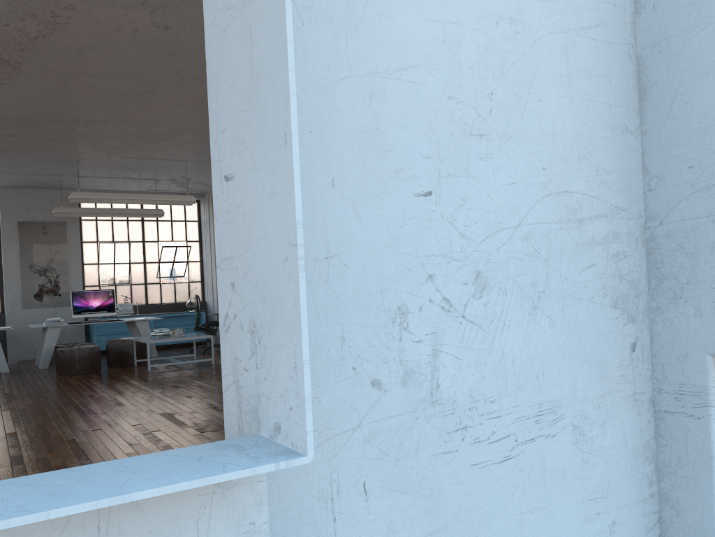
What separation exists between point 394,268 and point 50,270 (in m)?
12.2

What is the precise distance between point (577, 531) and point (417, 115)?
1.19 m

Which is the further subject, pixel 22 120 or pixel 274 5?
pixel 22 120

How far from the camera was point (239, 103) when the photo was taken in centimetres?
105

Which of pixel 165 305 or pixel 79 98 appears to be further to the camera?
pixel 165 305

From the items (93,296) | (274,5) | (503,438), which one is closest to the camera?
(274,5)

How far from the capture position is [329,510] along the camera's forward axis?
4.25 feet

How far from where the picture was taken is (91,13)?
4668 mm

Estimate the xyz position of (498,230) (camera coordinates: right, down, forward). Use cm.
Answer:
(36, -14, 156)

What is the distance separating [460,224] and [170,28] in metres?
4.36

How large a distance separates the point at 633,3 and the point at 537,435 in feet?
4.35

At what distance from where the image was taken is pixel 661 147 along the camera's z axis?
1.83 metres

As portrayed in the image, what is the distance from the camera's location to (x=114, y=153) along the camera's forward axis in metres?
9.29

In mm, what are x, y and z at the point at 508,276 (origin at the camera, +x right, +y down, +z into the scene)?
(386, -24, 1581)

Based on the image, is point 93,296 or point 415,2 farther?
point 93,296

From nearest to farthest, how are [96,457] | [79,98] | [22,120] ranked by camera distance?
[96,457], [79,98], [22,120]

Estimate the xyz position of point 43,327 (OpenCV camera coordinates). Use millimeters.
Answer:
(-5121, 681, 10099)

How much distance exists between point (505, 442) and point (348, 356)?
0.52 meters

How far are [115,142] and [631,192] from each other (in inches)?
322

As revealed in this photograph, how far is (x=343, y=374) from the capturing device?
1.32m

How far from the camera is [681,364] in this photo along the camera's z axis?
5.92ft

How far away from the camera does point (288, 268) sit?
91 centimetres

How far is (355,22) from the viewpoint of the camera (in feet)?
4.46
